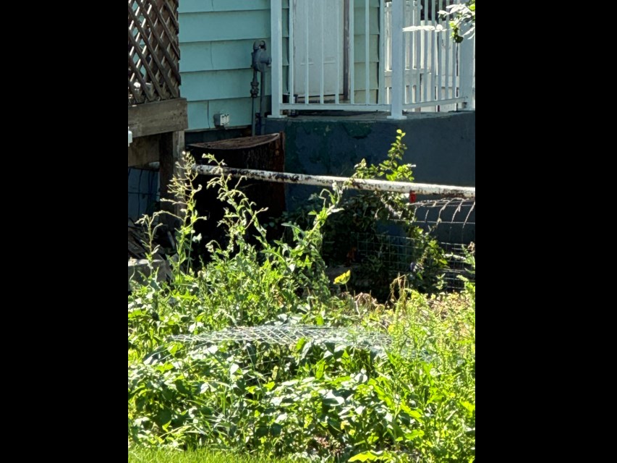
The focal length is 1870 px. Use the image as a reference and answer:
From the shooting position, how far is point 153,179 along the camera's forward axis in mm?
17948

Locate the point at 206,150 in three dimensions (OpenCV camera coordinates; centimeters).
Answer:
(-89, -71, 1637)

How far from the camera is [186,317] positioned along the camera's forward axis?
9498 millimetres

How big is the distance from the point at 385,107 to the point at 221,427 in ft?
34.7

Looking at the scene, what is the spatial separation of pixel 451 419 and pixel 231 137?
39.5 feet

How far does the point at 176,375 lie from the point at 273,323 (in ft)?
4.83

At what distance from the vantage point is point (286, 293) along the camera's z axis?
997cm

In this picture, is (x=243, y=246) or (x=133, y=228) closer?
(x=243, y=246)

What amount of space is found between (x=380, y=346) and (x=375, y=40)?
12273 millimetres

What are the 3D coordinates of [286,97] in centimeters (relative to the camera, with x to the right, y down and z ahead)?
(-23, -139, 1936)

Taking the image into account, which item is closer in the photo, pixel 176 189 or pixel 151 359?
pixel 151 359

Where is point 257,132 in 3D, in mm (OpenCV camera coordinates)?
(-515, -989, 18701)

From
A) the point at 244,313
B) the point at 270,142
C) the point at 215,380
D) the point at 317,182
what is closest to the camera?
the point at 215,380

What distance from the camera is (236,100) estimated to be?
18.4 metres

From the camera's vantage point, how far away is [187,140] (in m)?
18.2

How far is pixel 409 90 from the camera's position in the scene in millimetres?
18848

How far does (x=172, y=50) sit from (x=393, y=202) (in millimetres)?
2465

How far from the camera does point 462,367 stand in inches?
296

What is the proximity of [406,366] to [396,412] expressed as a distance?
928 mm

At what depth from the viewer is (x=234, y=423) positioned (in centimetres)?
735

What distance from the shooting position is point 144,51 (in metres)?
15.5

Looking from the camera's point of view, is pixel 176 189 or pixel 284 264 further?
pixel 176 189

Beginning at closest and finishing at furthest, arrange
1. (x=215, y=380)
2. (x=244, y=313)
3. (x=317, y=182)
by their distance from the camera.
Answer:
(x=215, y=380) < (x=244, y=313) < (x=317, y=182)
